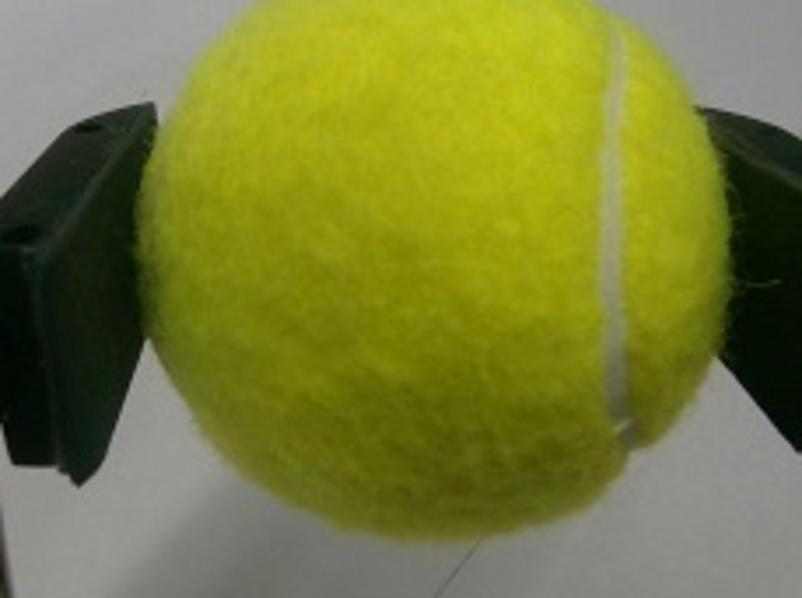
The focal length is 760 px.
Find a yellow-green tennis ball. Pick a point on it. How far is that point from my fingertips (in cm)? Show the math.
Where the fingertips would meet: at (400, 190), depth ≈ 10.8 cm
Yellow-green tennis ball: at (436, 215), depth ≈ 7.2 cm
Ahead = object depth - fingertip depth = 7.2 - 10.8 = -3.6 cm
Right of the fingertips ≈ 0.2 cm
Down from the fingertips ≈ 0.4 cm
Distance = sqrt(ahead^2 + right^2 + down^2) = sqrt((-3.6)^2 + 0.2^2 + 0.4^2) = 3.6 cm
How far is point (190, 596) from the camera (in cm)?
16.1
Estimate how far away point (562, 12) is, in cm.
8.2
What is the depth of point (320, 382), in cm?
7.7
